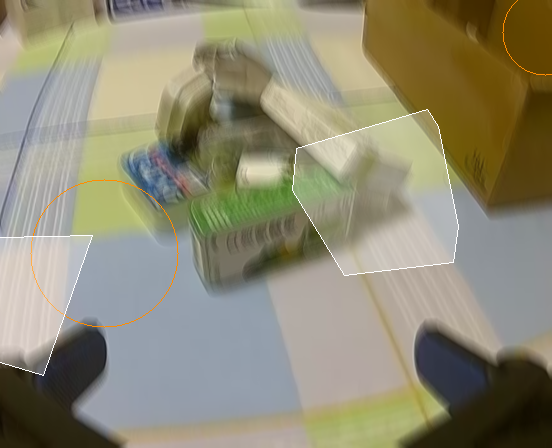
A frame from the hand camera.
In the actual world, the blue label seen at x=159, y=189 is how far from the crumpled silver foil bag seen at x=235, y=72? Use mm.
~146 mm.
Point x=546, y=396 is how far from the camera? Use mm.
~79 mm.
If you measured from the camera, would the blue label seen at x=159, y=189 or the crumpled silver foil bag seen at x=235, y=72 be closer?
The blue label.
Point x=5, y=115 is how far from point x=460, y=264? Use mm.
~511 mm.
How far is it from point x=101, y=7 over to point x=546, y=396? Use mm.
~841 mm.
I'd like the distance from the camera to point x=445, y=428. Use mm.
~69 mm.
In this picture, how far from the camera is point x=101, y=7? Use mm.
~722 mm.
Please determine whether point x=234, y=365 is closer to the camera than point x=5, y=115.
Yes.
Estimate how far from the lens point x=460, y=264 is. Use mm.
~343 mm.
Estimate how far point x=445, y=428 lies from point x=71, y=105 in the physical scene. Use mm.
~535 mm.
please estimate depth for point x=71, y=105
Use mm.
~502 mm.
